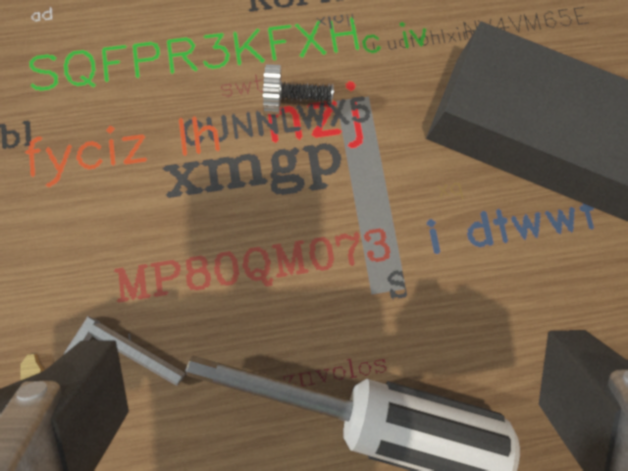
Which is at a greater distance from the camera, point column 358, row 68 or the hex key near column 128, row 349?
point column 358, row 68
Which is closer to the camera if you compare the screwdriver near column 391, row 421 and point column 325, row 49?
screwdriver near column 391, row 421
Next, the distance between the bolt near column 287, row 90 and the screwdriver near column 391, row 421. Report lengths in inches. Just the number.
5.0
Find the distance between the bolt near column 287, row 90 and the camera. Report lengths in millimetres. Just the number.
194
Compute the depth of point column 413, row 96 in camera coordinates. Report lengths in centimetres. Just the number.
20.9
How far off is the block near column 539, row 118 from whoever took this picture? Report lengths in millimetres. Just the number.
180
